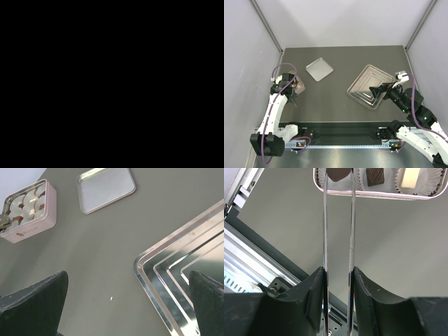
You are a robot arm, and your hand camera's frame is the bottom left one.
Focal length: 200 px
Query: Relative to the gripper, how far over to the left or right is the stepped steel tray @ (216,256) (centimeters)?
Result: Estimate: 18.3cm to the right.
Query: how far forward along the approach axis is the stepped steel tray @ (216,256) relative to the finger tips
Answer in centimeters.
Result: That'd be 18.4cm.
